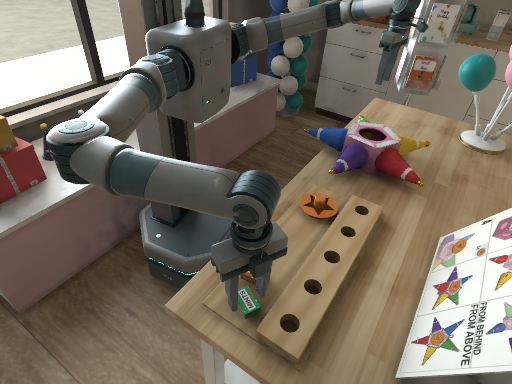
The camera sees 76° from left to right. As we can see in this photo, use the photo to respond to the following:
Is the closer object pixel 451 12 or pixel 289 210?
pixel 289 210

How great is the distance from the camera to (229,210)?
0.47 m

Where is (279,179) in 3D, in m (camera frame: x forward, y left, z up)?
(2.329, -0.168, 0.089)

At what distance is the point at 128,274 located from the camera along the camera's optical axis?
5.388 ft

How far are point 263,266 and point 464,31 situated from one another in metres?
2.61

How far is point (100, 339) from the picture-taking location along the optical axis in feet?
4.54

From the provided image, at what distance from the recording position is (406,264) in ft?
2.58

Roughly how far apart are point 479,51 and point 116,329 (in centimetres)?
272.8

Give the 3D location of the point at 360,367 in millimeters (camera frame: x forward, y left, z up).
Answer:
(594, -191, -320)

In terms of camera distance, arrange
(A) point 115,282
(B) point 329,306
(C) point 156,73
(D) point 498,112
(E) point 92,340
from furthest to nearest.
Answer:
(A) point 115,282, (E) point 92,340, (D) point 498,112, (C) point 156,73, (B) point 329,306

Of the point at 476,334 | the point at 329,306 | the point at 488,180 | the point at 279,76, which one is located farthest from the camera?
the point at 279,76

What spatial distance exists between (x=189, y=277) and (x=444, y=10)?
64.15 inches

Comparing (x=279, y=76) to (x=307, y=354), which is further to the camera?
(x=279, y=76)

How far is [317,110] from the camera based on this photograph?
3170mm

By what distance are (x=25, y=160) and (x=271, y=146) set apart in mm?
1723

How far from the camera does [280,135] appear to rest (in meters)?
2.82

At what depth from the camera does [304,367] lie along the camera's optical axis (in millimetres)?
589

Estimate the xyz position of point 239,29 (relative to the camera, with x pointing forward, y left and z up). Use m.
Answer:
(1.222, 0.062, 0.610)

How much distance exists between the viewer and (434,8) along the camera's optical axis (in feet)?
4.69

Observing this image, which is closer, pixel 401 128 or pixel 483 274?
pixel 483 274

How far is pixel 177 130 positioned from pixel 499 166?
1.21 metres

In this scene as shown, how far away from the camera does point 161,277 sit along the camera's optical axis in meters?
1.56

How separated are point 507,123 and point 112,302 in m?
2.76
